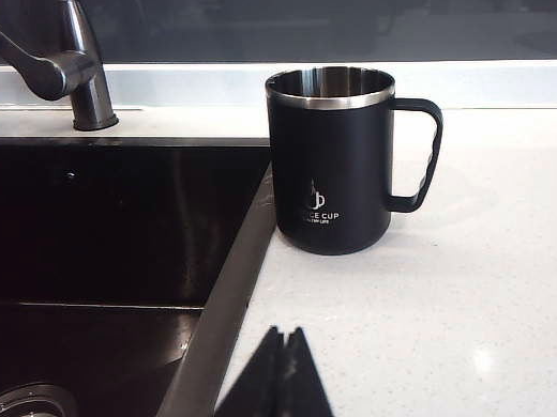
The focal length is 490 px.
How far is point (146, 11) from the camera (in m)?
0.598
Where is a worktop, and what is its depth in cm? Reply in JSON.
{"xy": [499, 268], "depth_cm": 30.7}
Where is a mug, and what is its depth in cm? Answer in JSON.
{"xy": [330, 161], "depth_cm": 29.2}
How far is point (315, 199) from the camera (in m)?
0.302
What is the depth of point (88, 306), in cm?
56.6
